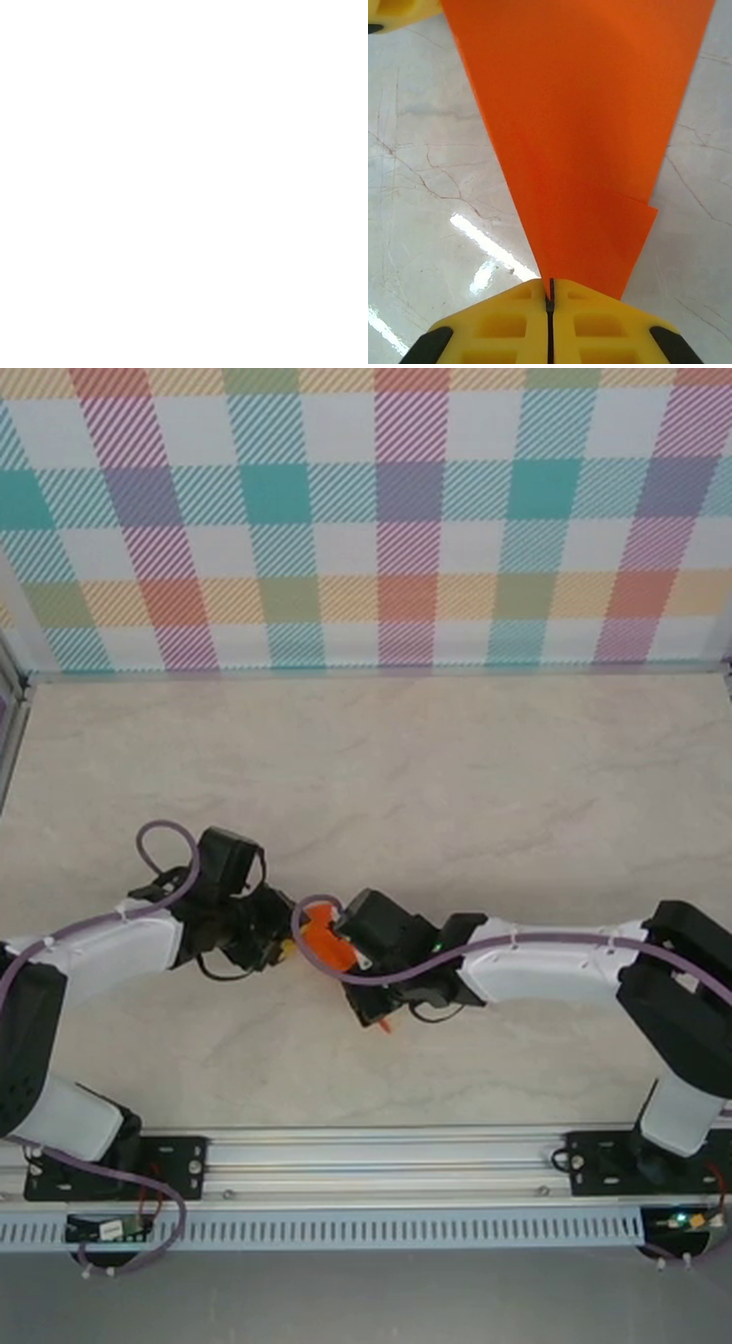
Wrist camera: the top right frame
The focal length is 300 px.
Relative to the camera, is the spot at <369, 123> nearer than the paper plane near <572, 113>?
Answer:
no
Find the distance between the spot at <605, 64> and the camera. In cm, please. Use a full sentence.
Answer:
The spot at <605, 64> appears at a camera distance of 11.1 centimeters.
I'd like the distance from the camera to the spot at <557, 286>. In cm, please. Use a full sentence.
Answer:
In this image, the depth of the spot at <557, 286> is roughly 8.3 centimeters.
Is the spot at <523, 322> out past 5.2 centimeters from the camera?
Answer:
yes
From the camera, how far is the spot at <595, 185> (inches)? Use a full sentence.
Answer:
The spot at <595, 185> sits 4.4 inches from the camera.
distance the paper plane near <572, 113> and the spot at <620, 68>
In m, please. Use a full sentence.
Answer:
As the crow flies, the paper plane near <572, 113> to the spot at <620, 68> is 0.024 meters.
